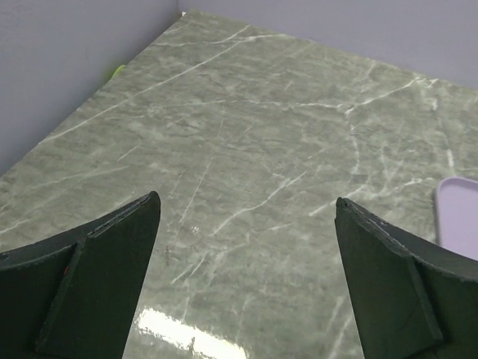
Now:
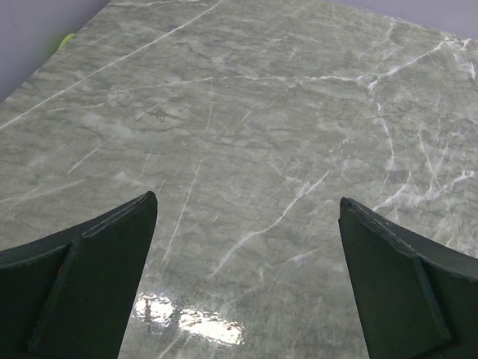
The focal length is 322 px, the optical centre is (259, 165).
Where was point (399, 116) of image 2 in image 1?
[367, 135]
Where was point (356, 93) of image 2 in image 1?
[335, 117]
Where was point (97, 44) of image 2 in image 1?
[142, 73]
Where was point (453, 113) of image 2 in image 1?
[412, 135]
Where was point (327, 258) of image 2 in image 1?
[297, 230]
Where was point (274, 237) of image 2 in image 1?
[260, 213]
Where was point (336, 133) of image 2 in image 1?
[315, 145]
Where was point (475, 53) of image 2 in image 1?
[439, 90]
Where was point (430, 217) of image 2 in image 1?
[380, 209]
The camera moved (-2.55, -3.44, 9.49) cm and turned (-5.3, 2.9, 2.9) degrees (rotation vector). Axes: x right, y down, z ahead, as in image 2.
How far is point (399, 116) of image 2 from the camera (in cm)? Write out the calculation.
Same point in image 1: (367, 135)
Lens distortion: small
With the camera's turn undone = (367, 135) rotated by (5.3, -2.9, -2.9) degrees = (348, 100)
Parallax in x = 348 − 399 = -51 px
Pixels from centre = 348 − 259 = 89 px
Depth = (focal length × move right − pixels from centre × move ahead) ÷ parallax = (322 × (-2.55) − 89 × 9.49) ÷ (-51) = (-821.1 − 844.61) ÷ (-51) = -1665.71 ÷ (-51) = 32.7 cm
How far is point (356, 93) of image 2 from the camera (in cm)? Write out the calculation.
Same point in image 1: (335, 117)
Lens distortion: small
With the camera's turn undone = (335, 117) rotated by (5.3, -2.9, -2.9) degrees = (316, 83)
Parallax in x = 316 − 356 = -40 px
Pixels from centre = 316 − 259 = 57 px
Depth = (focal length × move right − pixels from centre × move ahead) ÷ parallax = (322 × (-2.55) − 57 × 9.49) ÷ (-40) = (-821.1 − 540.93) ÷ (-40) = -1362.03 ÷ (-40) = 34.1 cm
